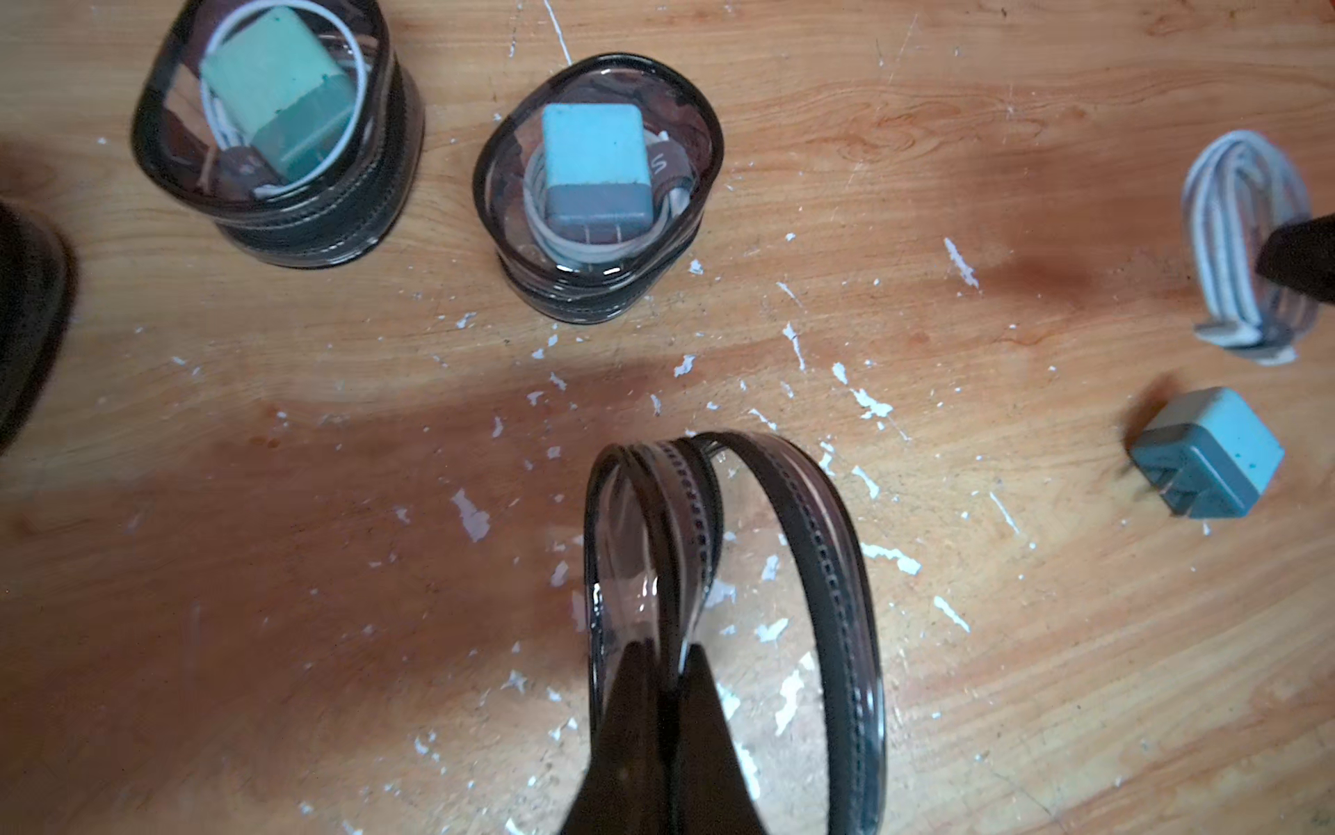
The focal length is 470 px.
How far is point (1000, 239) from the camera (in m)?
0.246
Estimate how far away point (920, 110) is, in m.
0.256
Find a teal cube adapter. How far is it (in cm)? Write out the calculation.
Position in the image: (280, 85)
Edges: (238, 130), (329, 54)
Size in the image = sqrt((329 - 238)**2 + (130 - 54)**2) = 119 px
Actual size ~ 4.1 cm
Depth = focal length * actual size / size in the image = 470 * 4.1 / 119 = 16.2 cm
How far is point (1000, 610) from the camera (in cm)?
20.2
